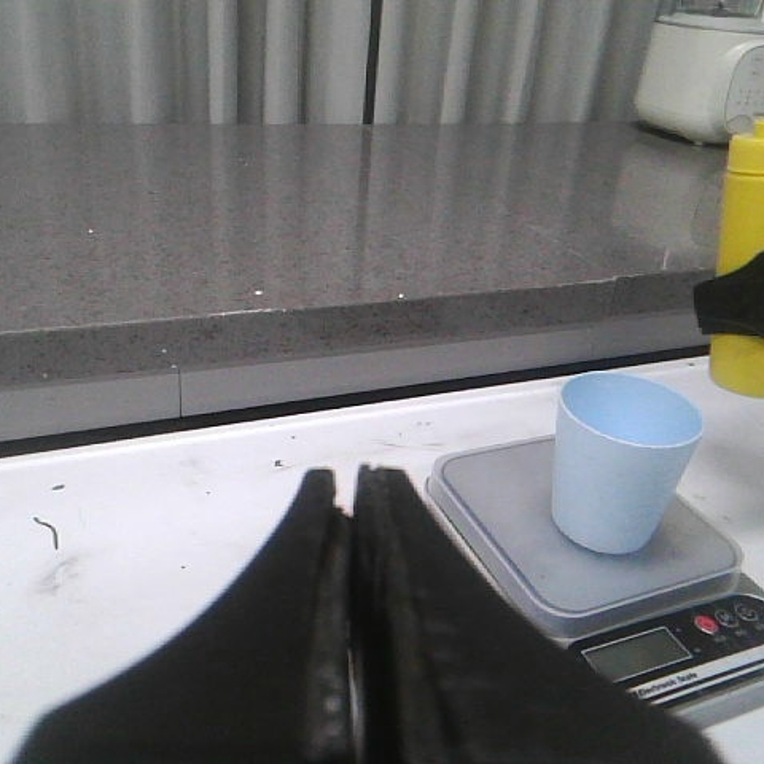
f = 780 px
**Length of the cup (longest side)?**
10.1 centimeters

